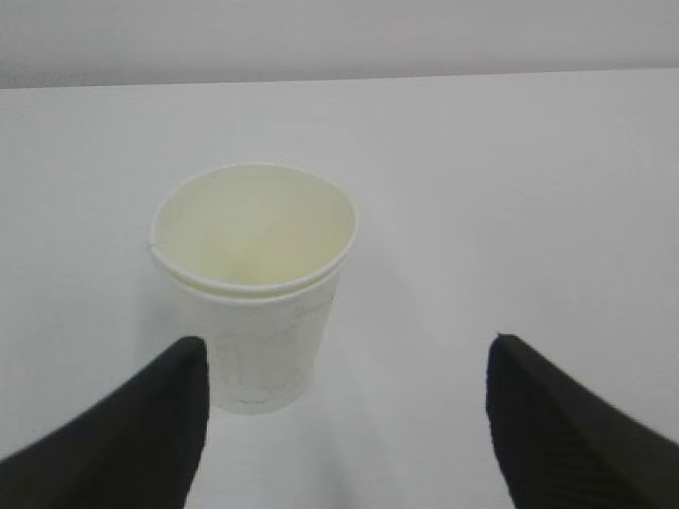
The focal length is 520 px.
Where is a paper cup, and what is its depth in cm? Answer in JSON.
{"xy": [253, 239], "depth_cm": 22.8}
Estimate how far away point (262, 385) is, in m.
0.204
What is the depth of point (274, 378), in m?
0.202
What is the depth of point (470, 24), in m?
0.515
